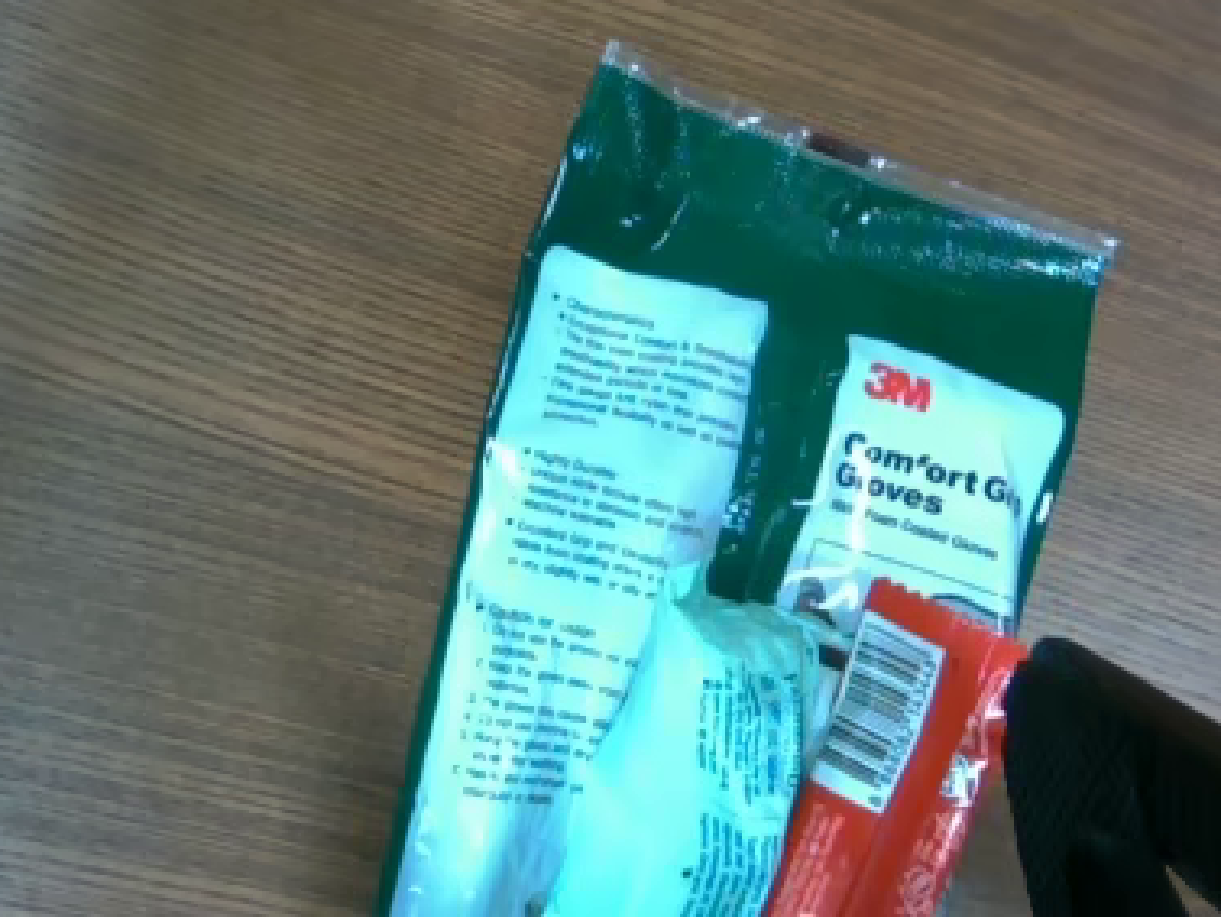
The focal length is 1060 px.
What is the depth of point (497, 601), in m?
0.213
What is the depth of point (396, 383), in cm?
23.2
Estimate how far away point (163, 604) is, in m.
0.219
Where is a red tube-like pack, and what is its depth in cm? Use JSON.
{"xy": [914, 743], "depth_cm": 18.6}
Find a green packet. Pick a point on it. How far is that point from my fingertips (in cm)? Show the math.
Where the fingertips would meet: at (451, 707), depth ≈ 9.5 cm
Green packet: at (791, 387), depth ≈ 22.9 cm
Ahead = object depth - fingertip depth = 22.9 - 9.5 = 13.4 cm
Right of the fingertips ≈ 7.3 cm
Down from the fingertips ≈ -2.2 cm
Distance = √(ahead² + right² + down²) = √(13.4² + 7.3² + (-2.2)²) = 15.4 cm
